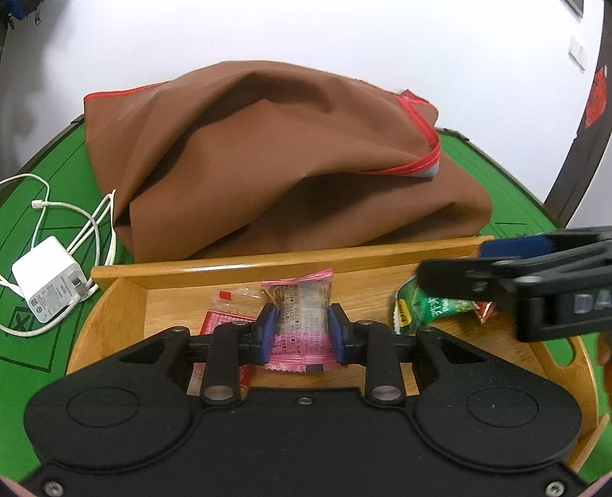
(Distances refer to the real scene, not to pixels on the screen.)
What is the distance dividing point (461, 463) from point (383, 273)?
195mm

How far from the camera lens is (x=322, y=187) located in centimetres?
19.9

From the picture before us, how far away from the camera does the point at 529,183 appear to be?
92.0 centimetres

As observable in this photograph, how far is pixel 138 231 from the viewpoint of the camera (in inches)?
6.71

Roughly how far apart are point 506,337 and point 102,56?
82.0 centimetres

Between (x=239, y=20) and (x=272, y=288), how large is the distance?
575 mm

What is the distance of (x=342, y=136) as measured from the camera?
7.46 inches

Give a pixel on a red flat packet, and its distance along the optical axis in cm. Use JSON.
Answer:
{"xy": [215, 317], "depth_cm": 16.9}

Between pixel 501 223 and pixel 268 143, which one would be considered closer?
pixel 268 143

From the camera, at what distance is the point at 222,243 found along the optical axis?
0.627 ft

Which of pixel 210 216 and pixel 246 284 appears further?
pixel 246 284

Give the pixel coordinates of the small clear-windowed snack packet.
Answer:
(300, 321)

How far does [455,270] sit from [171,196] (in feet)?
0.55

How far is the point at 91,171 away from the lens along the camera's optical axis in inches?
12.15

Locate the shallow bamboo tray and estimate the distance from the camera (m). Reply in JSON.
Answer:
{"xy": [237, 268], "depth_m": 0.189}

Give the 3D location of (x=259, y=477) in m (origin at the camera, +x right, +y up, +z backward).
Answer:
(-0.008, -0.040, -0.036)

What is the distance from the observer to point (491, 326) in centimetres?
19.6

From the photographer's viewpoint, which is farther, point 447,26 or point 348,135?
point 447,26

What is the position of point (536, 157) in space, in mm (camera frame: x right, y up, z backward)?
(934, 339, -833)

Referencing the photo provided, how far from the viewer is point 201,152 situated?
172 mm

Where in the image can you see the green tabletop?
(46, 161)
